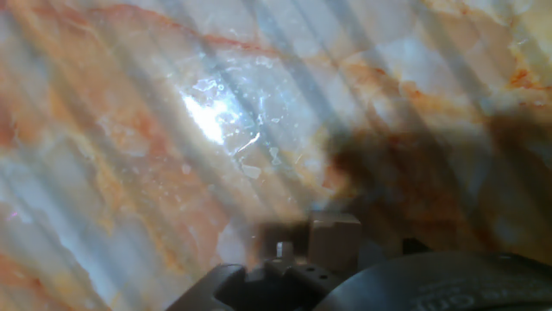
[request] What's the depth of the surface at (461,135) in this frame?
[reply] 26.5 cm
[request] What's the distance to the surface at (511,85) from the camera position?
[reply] 26.2 cm
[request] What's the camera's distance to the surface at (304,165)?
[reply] 26.4 cm
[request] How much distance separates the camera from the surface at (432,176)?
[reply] 26.6 cm
